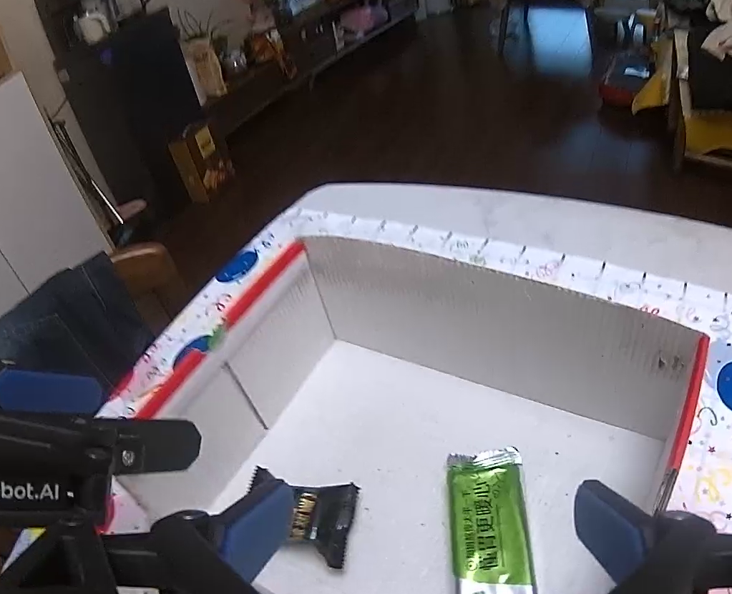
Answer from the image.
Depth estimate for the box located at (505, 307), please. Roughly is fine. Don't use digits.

thirty-two centimetres

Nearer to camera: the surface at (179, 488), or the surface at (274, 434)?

the surface at (179, 488)

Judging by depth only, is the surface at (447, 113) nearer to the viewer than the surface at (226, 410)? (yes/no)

no

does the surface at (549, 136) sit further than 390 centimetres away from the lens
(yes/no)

no

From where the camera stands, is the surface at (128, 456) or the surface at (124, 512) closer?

the surface at (128, 456)

